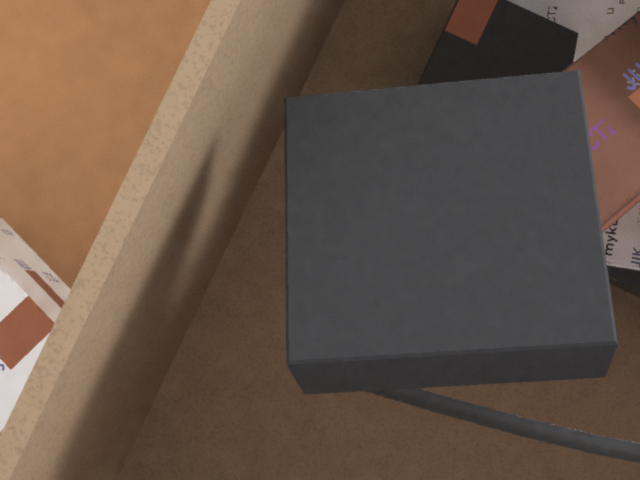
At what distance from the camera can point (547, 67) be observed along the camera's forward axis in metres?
0.427

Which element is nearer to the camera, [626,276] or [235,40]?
[235,40]

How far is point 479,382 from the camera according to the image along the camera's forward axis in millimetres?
284

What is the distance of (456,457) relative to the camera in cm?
46.0

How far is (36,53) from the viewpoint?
1.554 feet

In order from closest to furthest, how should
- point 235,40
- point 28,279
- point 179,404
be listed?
1. point 235,40
2. point 28,279
3. point 179,404

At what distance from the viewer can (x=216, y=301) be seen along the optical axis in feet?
1.522

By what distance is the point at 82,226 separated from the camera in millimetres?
469

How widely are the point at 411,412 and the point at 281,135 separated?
0.135 metres

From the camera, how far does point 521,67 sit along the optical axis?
1.403 ft

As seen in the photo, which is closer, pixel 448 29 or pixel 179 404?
pixel 448 29

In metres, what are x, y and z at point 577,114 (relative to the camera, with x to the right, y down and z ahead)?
(0.069, -0.033, 0.280)

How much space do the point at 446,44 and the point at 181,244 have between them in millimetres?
156

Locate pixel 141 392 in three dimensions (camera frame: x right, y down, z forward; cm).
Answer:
(-6.9, 5.9, 40.7)

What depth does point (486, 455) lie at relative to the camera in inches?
18.09

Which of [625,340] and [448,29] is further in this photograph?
[625,340]

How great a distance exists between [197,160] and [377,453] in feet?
0.691

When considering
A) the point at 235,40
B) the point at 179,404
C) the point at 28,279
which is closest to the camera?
the point at 235,40

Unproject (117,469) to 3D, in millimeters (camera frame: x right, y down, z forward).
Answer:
(-86, 97, 446)

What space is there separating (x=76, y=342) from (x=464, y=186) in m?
0.107

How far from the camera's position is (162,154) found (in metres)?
0.249

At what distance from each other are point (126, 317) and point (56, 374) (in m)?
0.053

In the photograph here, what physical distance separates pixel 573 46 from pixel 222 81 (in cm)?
20.1
